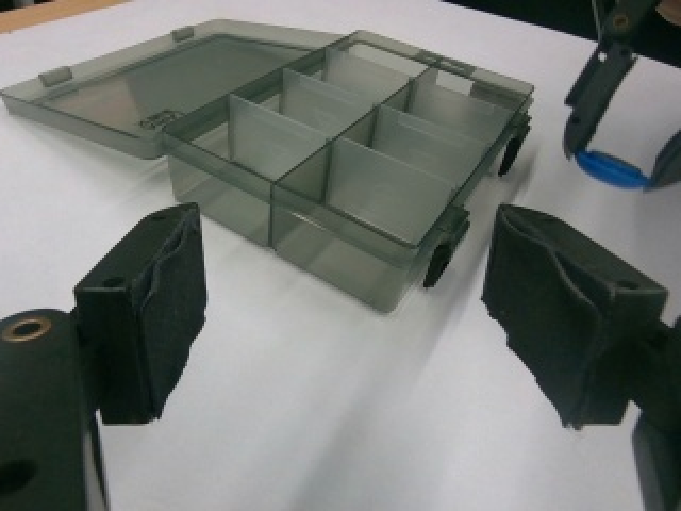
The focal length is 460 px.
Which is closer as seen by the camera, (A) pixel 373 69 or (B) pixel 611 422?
(B) pixel 611 422

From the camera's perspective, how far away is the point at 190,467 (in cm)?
14.5

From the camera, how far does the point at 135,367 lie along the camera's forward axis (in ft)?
0.24

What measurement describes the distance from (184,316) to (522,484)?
0.431 ft

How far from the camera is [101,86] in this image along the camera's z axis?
31.2cm

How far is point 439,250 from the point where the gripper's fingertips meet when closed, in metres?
0.10

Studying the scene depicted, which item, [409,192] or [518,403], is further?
[409,192]

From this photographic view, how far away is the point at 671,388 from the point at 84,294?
0.09 m

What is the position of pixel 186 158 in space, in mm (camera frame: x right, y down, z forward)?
(-70, -44, 205)

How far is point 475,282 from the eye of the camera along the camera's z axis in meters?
0.23

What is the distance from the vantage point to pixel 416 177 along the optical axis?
0.21 m

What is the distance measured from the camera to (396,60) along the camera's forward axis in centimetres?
33.3

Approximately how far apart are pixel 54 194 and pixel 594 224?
0.975 ft

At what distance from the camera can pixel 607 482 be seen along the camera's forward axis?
164 mm

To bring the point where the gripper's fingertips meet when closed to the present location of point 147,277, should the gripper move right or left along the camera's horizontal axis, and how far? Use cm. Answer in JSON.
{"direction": "left", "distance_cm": 3.5}

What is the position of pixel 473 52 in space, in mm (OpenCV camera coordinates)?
(132, -203, 469)

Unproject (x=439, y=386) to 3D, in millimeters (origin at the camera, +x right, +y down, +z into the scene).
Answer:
(38, 51, 181)

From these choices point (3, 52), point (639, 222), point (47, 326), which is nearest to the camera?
point (47, 326)

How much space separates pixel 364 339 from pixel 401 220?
0.218ft

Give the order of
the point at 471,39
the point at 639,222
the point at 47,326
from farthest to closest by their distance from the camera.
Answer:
the point at 471,39, the point at 639,222, the point at 47,326

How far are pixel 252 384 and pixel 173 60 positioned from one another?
0.965ft

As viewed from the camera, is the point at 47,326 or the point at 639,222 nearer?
the point at 47,326

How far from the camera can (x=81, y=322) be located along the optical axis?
0.230 ft

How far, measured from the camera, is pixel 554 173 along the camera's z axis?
0.31 m

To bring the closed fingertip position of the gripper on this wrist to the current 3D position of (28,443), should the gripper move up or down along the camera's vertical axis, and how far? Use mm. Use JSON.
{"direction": "down", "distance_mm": 19}

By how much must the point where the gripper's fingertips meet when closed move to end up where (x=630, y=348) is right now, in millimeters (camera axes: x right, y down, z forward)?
(41, 12, -38)

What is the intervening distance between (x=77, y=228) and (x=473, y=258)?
0.637ft
